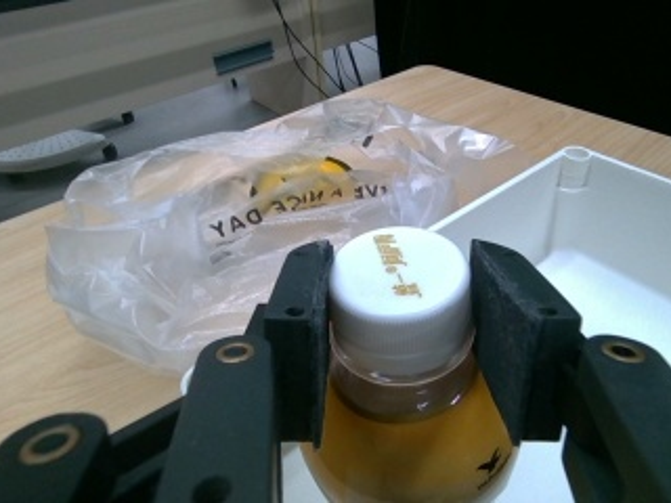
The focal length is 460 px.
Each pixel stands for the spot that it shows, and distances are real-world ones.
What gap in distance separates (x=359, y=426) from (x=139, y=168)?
31.7cm

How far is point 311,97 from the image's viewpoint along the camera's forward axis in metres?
1.75

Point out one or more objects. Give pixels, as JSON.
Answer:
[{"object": "white cap", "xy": [395, 283]}]

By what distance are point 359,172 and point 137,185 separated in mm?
178

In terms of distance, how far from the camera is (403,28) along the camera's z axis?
1441 mm

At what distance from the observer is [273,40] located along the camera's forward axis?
1.51 m

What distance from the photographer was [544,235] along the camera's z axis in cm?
32.6

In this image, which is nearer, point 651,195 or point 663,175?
point 651,195

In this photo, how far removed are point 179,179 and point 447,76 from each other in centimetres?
44.5

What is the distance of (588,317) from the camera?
28.8cm

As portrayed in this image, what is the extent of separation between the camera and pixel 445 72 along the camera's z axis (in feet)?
2.14

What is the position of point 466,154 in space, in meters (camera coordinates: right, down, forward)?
(0.100, -0.075, 0.343)

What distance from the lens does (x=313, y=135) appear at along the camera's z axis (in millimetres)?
375

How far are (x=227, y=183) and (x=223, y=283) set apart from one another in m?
0.17

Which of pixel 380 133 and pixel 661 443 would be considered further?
pixel 380 133

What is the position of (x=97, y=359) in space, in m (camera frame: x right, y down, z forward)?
(-0.158, 0.072, 0.306)

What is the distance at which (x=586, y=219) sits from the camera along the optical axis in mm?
318

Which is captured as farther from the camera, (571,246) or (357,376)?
(571,246)
